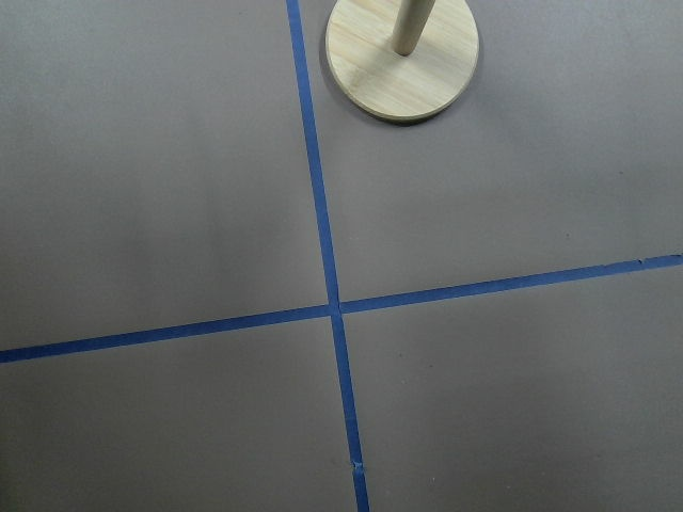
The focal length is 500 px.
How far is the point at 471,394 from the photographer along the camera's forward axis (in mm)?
417

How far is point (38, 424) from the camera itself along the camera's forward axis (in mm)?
404

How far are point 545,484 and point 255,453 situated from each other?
0.25 meters

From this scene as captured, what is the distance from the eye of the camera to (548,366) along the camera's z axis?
420 millimetres

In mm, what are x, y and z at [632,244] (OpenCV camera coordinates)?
(247, -12, 422)

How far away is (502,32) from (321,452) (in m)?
0.38

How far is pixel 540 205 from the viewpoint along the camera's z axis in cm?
42.0

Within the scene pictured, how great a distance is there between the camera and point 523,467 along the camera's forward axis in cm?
41.9

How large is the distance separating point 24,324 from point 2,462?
0.11m

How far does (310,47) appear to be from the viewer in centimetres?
41.2

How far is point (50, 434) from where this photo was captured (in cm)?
40.5

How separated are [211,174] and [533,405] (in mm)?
332

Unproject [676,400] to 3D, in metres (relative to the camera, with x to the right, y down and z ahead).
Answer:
(0.287, 0.122, 0.424)

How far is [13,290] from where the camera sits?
404 mm

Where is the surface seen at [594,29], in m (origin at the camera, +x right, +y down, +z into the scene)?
(0.215, -0.196, 0.421)

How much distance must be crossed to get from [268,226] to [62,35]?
0.754 ft

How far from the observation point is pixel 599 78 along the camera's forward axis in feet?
1.38

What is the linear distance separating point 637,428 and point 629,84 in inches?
11.57
